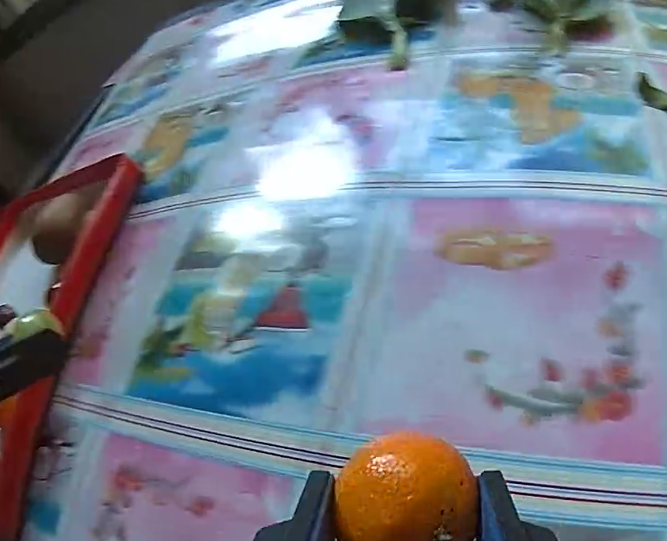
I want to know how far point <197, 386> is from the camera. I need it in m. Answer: 0.238
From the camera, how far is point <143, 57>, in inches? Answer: 23.5
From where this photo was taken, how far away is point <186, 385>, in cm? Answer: 24.2
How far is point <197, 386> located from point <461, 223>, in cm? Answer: 15.6
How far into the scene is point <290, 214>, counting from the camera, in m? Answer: 0.285
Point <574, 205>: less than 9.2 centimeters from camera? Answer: no
